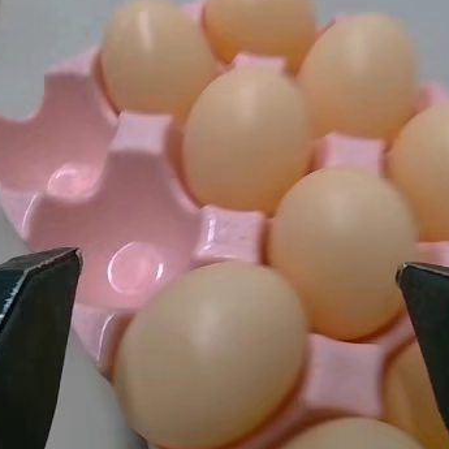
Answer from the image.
The egg at pixel (208, 358): how wide? -> 4.6 cm
What's the depth to the egg at pixel (208, 358)? -> 10.6 cm
